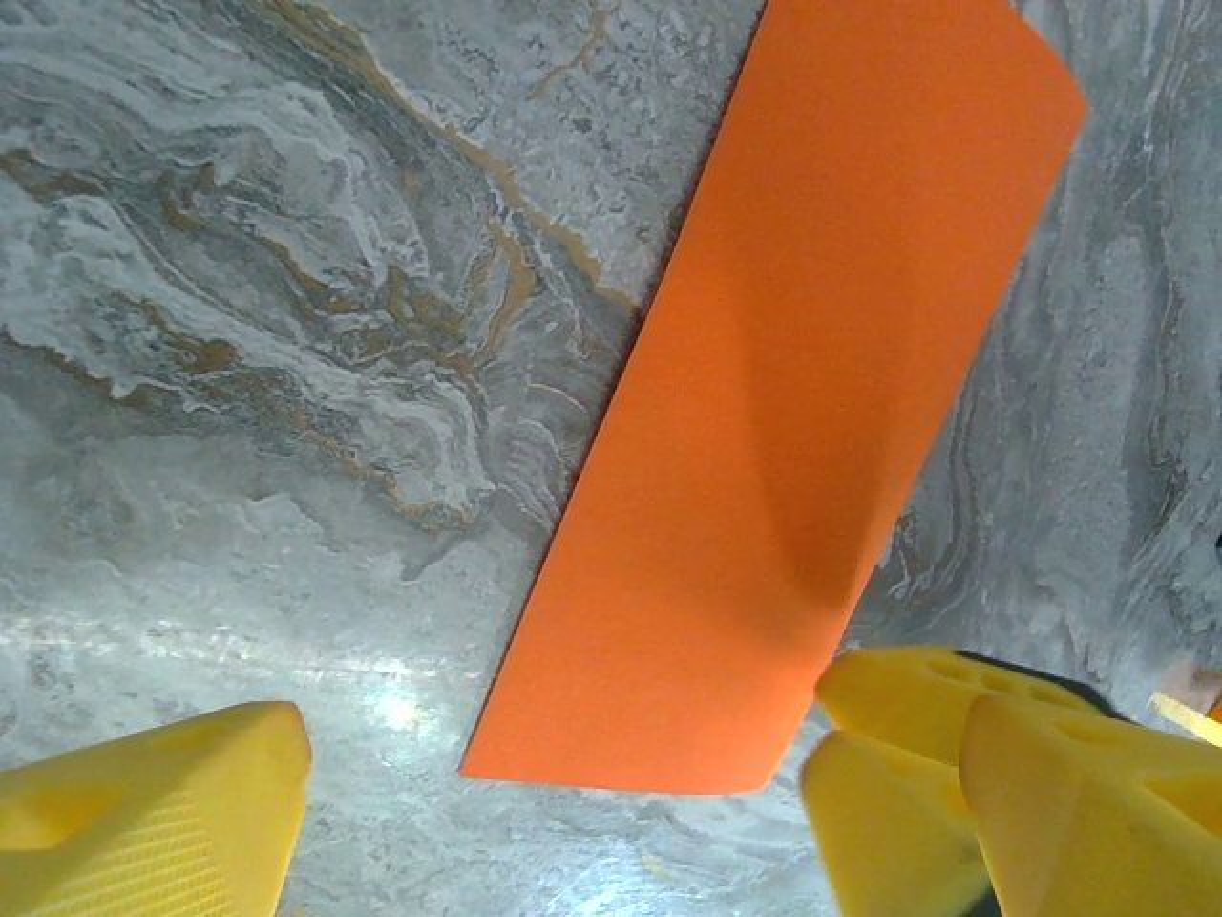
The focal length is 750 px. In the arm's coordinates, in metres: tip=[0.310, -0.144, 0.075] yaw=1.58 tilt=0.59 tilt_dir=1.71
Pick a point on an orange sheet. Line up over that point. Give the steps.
Orange sheet: at (898, 134)
Spot straight below the gripper: (451, 547)
Gap right in the image: about 0.109 m
Gap up in the image: about 0.073 m
Image right, in the arm's axes = (cos(yaw), sin(yaw)) = (cos(1.58), sin(1.58)) = (-0.009, 1.000)
Image up, in the arm's axes = (-sin(yaw), cos(yaw)) = (-1.000, -0.009)
Move = gap right * image right + gap up * image up = 0.109 * (-0.009, 1.000) + 0.073 * (-1.000, -0.009) = (-0.074, 0.108) m
New position = tip + move = (0.310, -0.144) + (-0.074, 0.108) = (0.236, -0.036) m
Distance to move = sqrt((-0.074)^2 + 0.108^2) = 0.131 m
Already lined up (within 0.02 m)? 0.131 >= 0.02, so no
